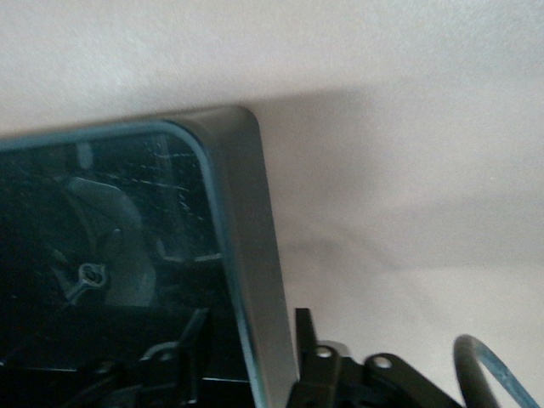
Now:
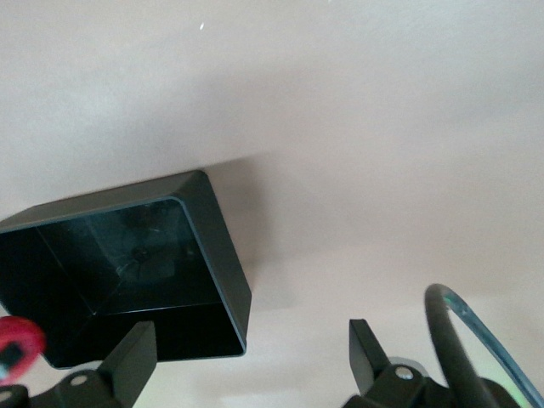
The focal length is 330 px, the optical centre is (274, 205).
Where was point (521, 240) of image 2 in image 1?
out of view
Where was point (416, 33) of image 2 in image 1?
out of view
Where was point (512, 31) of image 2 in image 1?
out of view
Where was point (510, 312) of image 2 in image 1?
out of view
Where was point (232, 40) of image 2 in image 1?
out of view
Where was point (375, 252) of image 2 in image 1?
out of view
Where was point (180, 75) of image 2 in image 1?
out of view
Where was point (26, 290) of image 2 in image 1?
out of view
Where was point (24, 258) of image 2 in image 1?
out of view
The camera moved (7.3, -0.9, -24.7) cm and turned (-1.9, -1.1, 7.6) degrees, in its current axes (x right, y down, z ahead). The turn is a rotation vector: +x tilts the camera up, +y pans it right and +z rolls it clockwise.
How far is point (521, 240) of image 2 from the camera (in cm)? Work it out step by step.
Match in image 1: out of view, so can't triangulate
Estimated depth ≈ 41.1 cm
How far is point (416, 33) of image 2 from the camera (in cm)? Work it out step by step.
Match in image 1: out of view, so can't triangulate
Estimated depth ≈ 32.7 cm
